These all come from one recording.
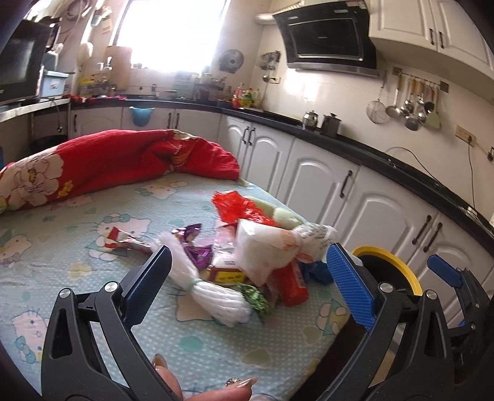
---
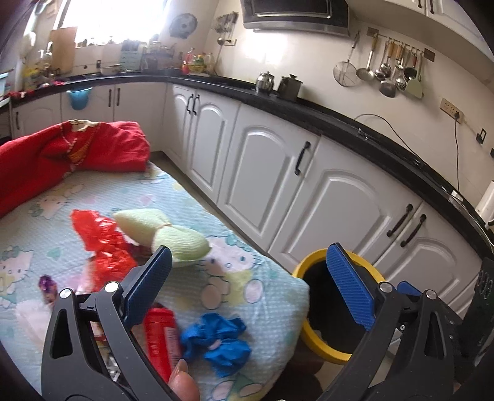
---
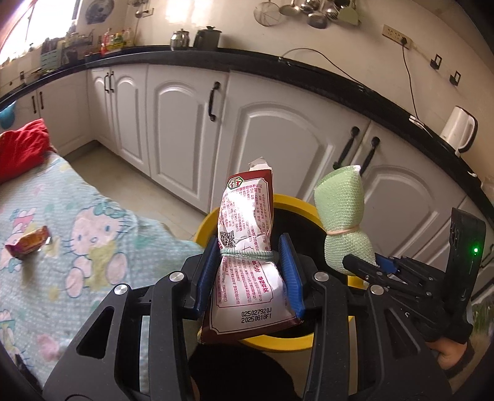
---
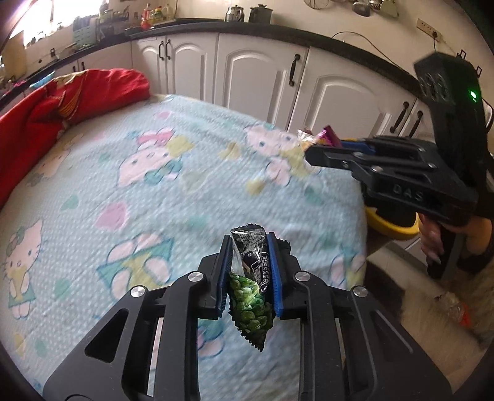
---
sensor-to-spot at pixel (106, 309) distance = 9.2 cm.
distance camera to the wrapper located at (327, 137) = 14.7 cm.
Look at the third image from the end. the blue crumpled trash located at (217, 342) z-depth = 14.1 cm.
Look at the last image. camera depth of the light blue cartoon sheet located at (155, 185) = 17.4 cm.
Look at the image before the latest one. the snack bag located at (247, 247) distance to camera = 10.3 cm.
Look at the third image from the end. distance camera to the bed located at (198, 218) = 30.5 cm.
